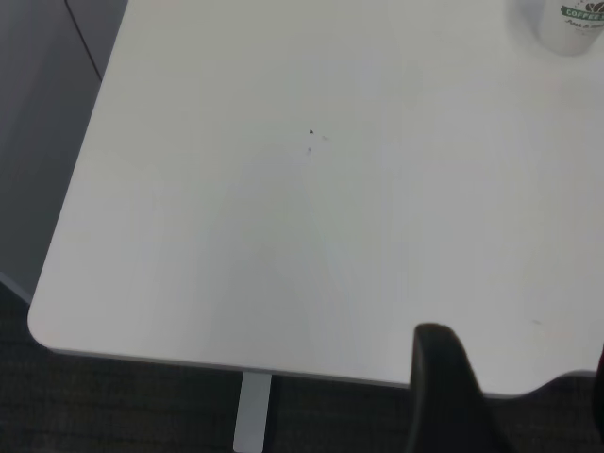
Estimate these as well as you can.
What is the depth value of the spot at (309, 377)? A rough figure will do. 476 mm
What is the depth value of the spot at (356, 111)? A rough figure will do. 575 mm
What is the depth value of the spot at (444, 226)? A rough figure will do. 519 mm
